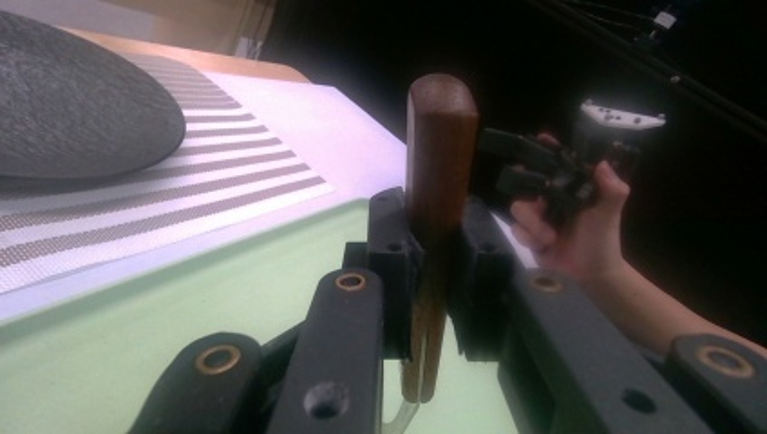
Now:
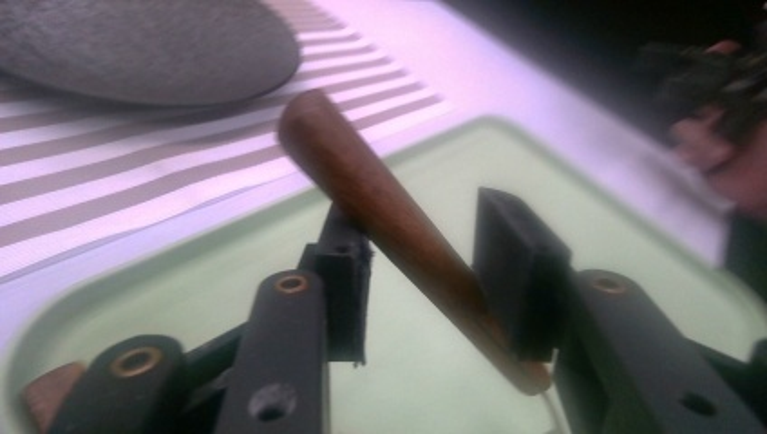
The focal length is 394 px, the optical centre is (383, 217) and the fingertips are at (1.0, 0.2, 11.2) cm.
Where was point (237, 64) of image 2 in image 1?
[116, 136]
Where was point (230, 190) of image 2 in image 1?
[90, 262]
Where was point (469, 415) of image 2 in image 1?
out of view
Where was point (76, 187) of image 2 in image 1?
out of view
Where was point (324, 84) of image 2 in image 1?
[208, 160]
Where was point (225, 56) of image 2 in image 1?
[104, 127]
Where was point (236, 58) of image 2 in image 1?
[116, 130]
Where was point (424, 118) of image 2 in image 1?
[306, 197]
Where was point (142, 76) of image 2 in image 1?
out of view
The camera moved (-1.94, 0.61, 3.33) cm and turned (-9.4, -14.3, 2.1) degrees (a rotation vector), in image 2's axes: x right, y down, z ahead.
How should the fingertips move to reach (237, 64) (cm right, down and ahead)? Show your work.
In image 1: (116, 136)
Lens distortion: small
Corrected for the turn = (116, 136) rotated by (9.4, 14.3, -2.1) degrees = (230, 88)
Shift in y = 88 - 64 = 24 px
Pixels from centre = 88 - 217 = -129 px
Depth = (focal length * move down - pixels from centre * move ahead) / shift = (394 * 0.61 - (-129) * 3.33) / 24 = (240.34 - (-429.57)) / 24 = 669.91 / 24 = 27.9 cm
Right of the camera = (x - centre x) * depth / focal length = (237 - 383) * 27.9 / 394 = -10.3 cm
Down from the camera = (y - centre y) * depth / focal length = (64 - 217) * 27.9 / 394 = -10.8 cm
From the fingertips = (right, down, depth) - fingertips = (-10.3, -10.8, 27.9) - (1.0, 0.2, 11.2) = (-11.3, -11.0, 16.7) cm
Is that point where the fingertips would close? no
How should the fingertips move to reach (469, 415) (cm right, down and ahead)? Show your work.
In image 1: out of view, so can't triangulate
Estimated depth ~ 16.9 cm
Right of the camera = (x - centre x) * depth / focal length = (469 - 383) * 16.9 / 394 = 3.7 cm
Down from the camera = (y - centre y) * depth / focal length = (415 - 217) * 16.9 / 394 = 8.5 cm
From the fingertips = (right, down, depth) - fingertips = (3.7, 8.5, 16.9) - (1.0, 0.2, 11.2) = (2.7, 8.3, 5.7) cm
Is that point where the fingertips would close? no
